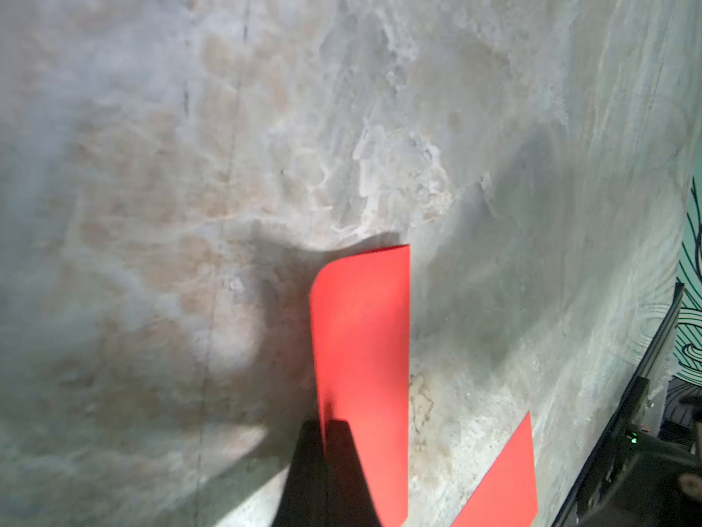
**Which is the more distant of the surface at (279, 103) and the surface at (673, 201)?**
surface at (673, 201)

**Which is the more distant of the surface at (458, 341) and the surface at (388, 363)?**
surface at (458, 341)

**Which is the more distant of the surface at (284, 84) and the surface at (497, 96)?**
surface at (497, 96)

